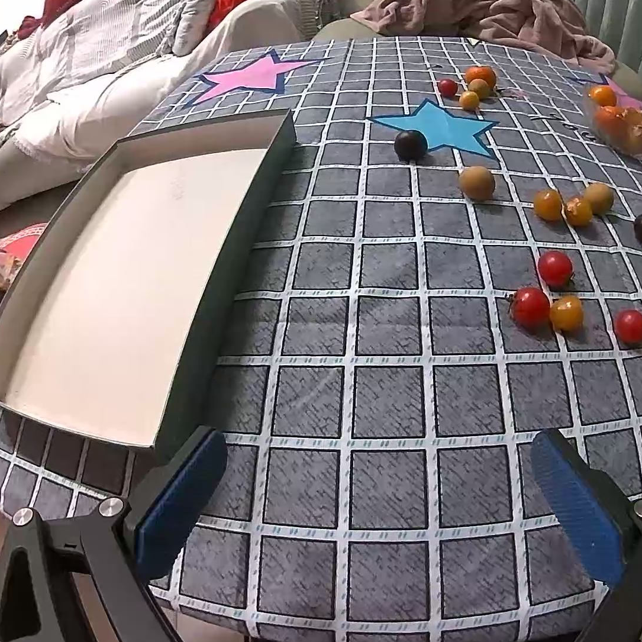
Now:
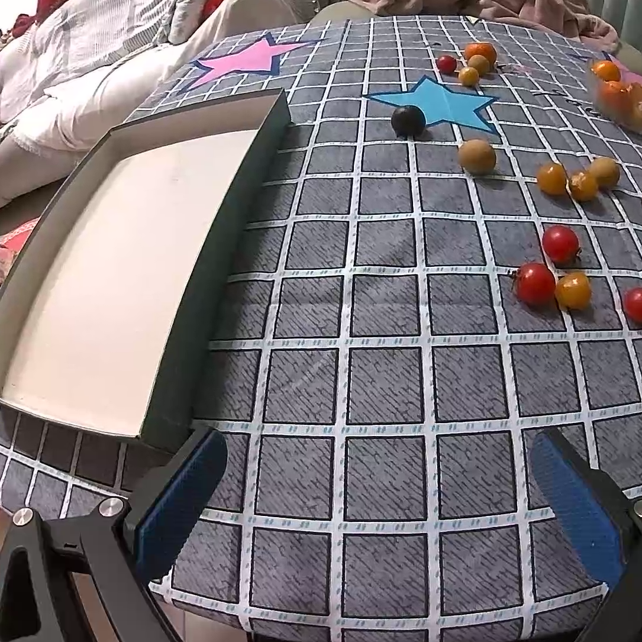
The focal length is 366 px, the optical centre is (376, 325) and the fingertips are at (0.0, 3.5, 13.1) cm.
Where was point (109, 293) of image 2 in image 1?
[117, 306]
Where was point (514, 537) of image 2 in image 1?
[510, 545]
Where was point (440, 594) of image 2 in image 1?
[441, 598]
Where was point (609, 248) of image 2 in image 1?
[602, 271]
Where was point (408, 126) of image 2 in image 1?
[410, 151]
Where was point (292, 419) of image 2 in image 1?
[299, 432]
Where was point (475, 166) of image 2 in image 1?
[475, 192]
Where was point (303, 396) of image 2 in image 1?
[310, 411]
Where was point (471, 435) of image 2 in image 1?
[469, 449]
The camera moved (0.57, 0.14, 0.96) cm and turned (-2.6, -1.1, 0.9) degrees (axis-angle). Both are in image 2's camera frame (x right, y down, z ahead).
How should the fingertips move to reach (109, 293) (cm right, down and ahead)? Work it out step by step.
In image 1: (117, 306)
Lens distortion: too large to triangulate
Depth by eye: about 19.7 cm
Right of the camera: about -17.9 cm
Down from the camera: about -2.1 cm
Offset = (right, down, depth) - fingertips = (-17.9, -2.1, 19.7) - (0.0, 3.5, 13.1) = (-17.9, -5.6, 6.6) cm
Between the fingers? no
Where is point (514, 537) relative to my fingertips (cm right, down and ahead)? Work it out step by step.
In image 1: (510, 545)
Lens distortion: too large to triangulate
Depth by eye: about 12.7 cm
Right of the camera: about 5.8 cm
Down from the camera: about 8.9 cm
Offset = (right, down, depth) - fingertips = (5.8, 8.9, 12.7) - (0.0, 3.5, 13.1) = (5.8, 5.4, -0.4) cm
Between the fingers? no
